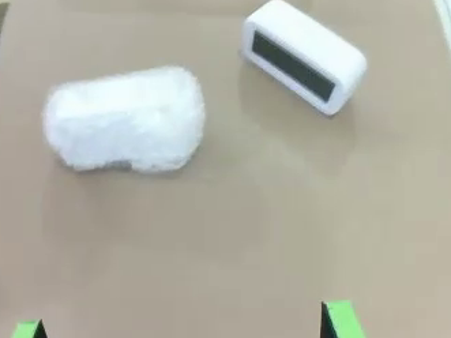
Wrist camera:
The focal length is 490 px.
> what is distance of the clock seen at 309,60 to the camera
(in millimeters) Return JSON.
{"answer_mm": 492}
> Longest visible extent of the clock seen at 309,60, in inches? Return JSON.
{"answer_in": 5.3}
